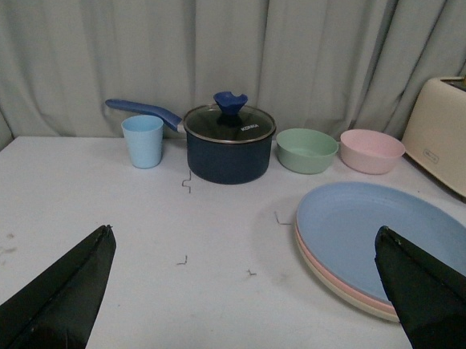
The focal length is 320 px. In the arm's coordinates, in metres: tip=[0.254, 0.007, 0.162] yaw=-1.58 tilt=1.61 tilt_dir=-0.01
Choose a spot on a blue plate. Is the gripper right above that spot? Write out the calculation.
Blue plate: pixel (340, 216)
Spot straight below the gripper: below the image
Gap right in the image ~ 0.198 m
Gap up in the image ~ 0.307 m
Image right, in the arm's axes = (cos(yaw), sin(yaw)) = (cos(-1.58), sin(-1.58)) = (-0.009, -1.000)
Image up, in the arm's axes = (-sin(yaw), cos(yaw)) = (1.000, -0.009)
Move = gap right * image right + gap up * image up = 0.198 * (-0.009, -1.000) + 0.307 * (1.000, -0.009) = (0.305, -0.201) m
Goal = tip + move = (0.254, 0.007) + (0.305, -0.201) = (0.559, -0.194) m
Distance to move = sqrt(0.305**2 + (-0.201)**2) = 0.365 m
Lined up (within 0.02 m)? 0.365 >= 0.02, so no
